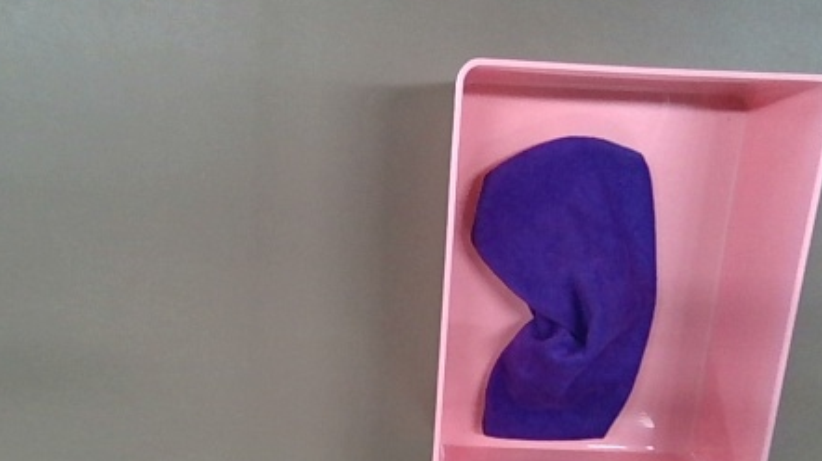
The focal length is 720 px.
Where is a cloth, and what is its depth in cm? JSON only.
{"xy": [577, 290], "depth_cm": 54.0}
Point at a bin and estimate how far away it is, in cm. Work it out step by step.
Location: (772, 300)
Endpoints: (445, 286), (796, 307)
Size in the image = sqrt((796 - 445)^2 + (307 - 286)^2) = 352 px
Actual size ≈ 25.1 cm
Distance from the camera = focal length * actual size / size in the image = 720 * 25.1 / 352 = 51.3 cm
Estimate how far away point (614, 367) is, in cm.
56.9
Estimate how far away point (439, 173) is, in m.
0.561
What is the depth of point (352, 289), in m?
0.586
